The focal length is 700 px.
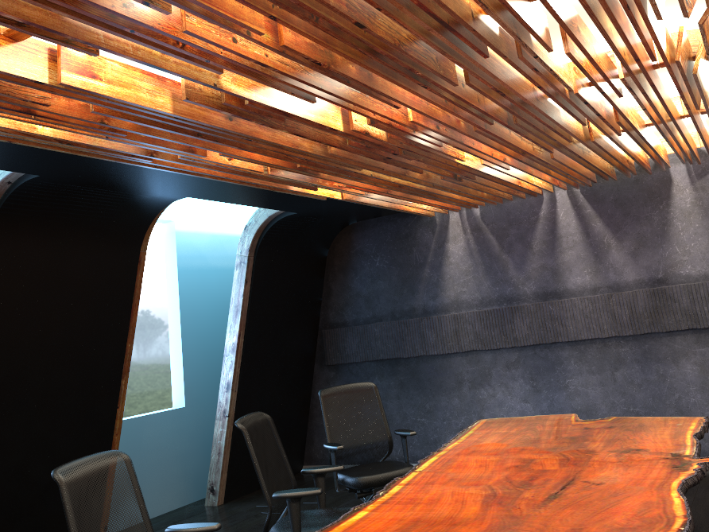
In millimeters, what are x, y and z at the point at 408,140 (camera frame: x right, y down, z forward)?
(383, -873, 4821)

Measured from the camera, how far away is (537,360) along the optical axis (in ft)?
26.5

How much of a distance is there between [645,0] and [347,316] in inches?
263

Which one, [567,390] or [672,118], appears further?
[567,390]

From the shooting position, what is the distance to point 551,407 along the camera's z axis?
26.3 ft

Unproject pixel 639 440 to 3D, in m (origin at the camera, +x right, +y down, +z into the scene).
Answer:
(1.74, 1.05, 4.53)

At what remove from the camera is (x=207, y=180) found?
5828mm

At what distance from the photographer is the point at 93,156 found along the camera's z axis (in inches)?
170

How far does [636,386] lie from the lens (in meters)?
7.57

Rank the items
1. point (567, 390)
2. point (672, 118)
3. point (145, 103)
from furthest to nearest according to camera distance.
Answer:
1. point (567, 390)
2. point (672, 118)
3. point (145, 103)

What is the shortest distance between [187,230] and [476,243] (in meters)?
3.65

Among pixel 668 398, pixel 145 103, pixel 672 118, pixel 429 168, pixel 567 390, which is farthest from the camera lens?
pixel 567 390

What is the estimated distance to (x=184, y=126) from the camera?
3961mm

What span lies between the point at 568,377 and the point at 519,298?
3.19 ft

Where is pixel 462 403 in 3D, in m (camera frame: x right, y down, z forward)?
(1.26, 1.57, 8.53)

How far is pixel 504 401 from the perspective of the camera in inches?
326

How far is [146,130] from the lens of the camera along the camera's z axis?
3974 mm

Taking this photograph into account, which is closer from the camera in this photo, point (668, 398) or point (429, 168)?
point (429, 168)

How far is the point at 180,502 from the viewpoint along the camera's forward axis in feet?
27.5

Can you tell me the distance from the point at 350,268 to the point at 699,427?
5213 mm

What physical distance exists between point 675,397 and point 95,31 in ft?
22.0

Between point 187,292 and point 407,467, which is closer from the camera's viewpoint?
point 407,467

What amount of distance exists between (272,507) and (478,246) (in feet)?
15.7
